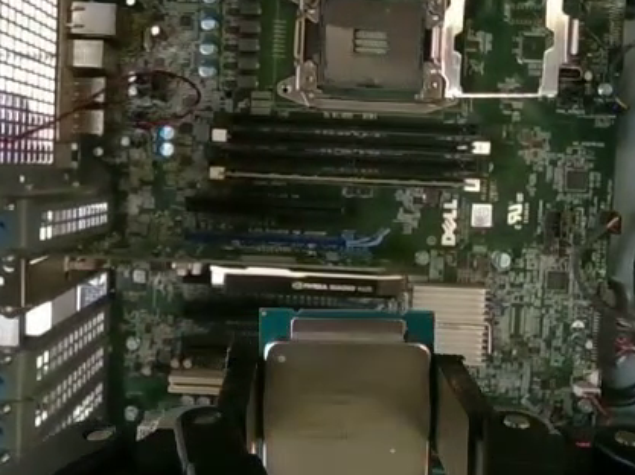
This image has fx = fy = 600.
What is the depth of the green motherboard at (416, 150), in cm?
34.5
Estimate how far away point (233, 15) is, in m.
0.34
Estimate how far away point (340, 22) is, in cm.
34.0
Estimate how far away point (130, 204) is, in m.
0.35
